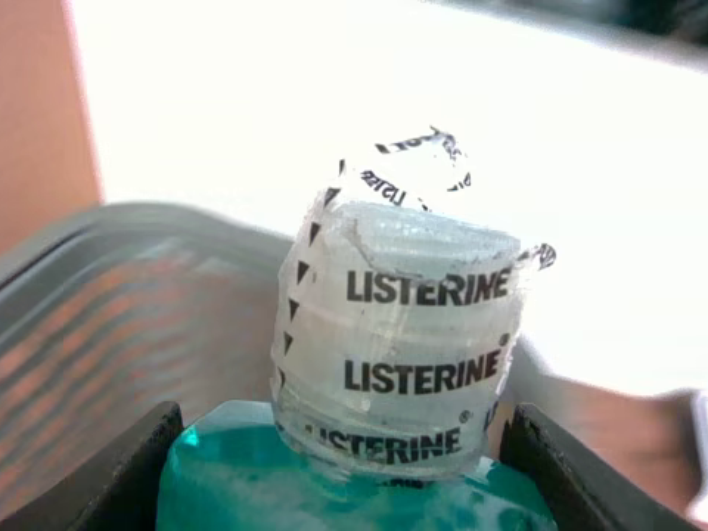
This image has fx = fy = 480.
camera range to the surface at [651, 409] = 57.8 cm
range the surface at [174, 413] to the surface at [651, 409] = 64.7 cm
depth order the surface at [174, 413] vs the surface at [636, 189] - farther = the surface at [636, 189]
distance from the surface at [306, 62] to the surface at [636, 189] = 32.8 cm
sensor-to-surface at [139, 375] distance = 35.9 cm
